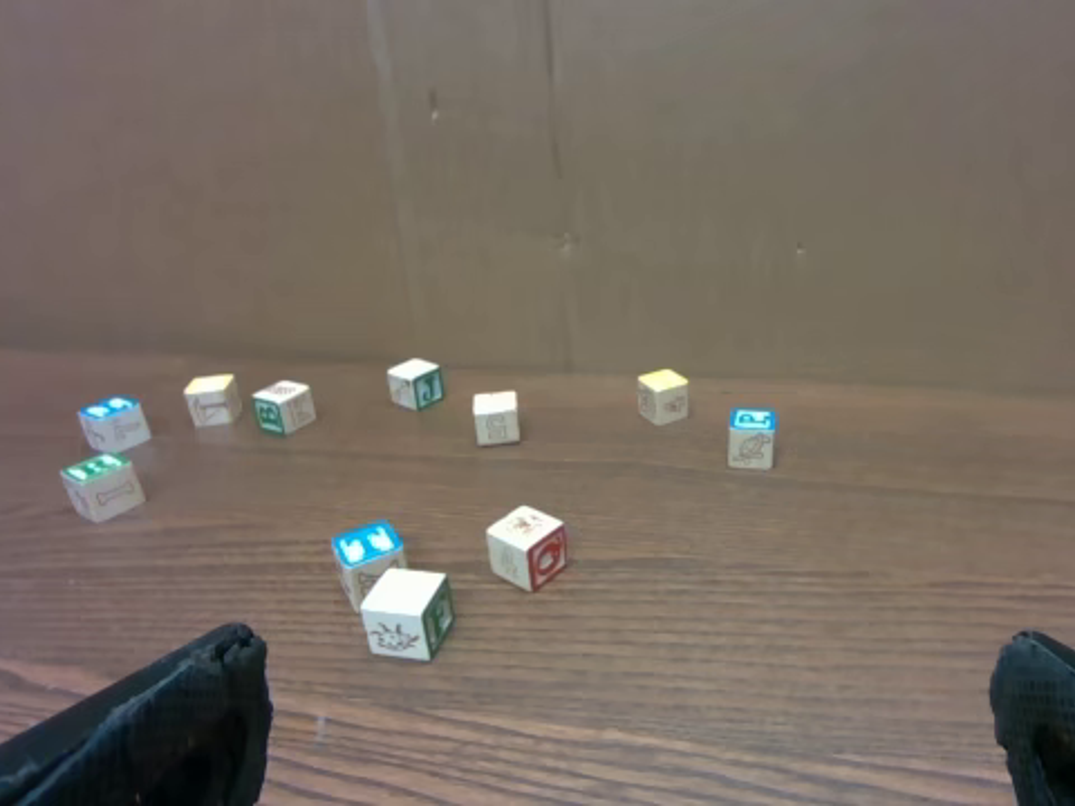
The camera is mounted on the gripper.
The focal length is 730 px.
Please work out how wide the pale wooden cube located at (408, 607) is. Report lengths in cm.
4 cm
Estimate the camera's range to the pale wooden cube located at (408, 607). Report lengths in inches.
13 in
